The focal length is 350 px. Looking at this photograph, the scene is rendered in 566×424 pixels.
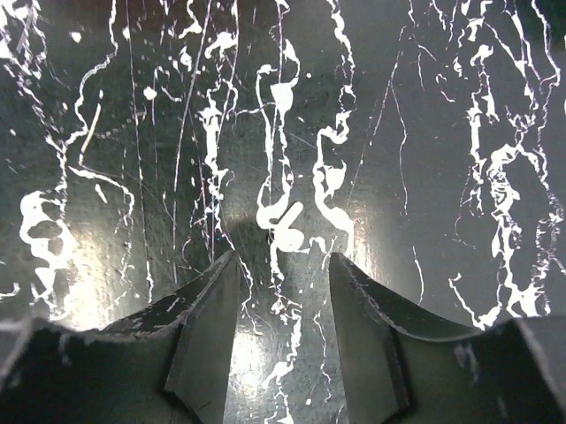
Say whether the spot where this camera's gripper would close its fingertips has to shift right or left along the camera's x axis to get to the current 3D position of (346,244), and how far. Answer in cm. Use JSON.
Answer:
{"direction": "right", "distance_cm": 4.2}

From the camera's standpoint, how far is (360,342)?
0.088 metres

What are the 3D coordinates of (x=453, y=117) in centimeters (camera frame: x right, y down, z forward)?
(12.1, -7.1, 25.0)

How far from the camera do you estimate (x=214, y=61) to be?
0.211m

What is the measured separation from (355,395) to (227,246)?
0.134m

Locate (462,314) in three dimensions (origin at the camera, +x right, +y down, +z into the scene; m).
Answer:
(0.131, 0.073, 0.254)

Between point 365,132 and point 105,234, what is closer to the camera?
point 105,234

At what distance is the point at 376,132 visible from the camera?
9.29 inches

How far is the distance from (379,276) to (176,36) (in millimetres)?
200

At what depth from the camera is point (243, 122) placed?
21.5 centimetres

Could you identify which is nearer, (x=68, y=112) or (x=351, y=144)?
(x=68, y=112)

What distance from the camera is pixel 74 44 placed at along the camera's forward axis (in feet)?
0.634

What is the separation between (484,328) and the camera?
0.841 feet

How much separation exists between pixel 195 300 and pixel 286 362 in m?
0.153

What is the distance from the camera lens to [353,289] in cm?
9.9

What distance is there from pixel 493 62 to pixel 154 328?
296mm

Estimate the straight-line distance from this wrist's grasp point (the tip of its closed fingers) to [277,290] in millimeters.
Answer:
78

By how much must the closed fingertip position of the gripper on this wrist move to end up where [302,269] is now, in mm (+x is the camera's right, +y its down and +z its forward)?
(12, 16, 76)

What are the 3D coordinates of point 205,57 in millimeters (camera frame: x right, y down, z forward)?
(-49, -96, 210)

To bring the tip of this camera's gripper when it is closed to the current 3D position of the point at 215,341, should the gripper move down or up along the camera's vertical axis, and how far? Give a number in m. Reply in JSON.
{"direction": "down", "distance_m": 0.017}

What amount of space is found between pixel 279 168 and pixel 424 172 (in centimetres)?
10.5

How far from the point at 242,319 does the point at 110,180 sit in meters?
0.115

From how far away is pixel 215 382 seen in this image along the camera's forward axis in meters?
0.100

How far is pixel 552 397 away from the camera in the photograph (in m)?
0.030
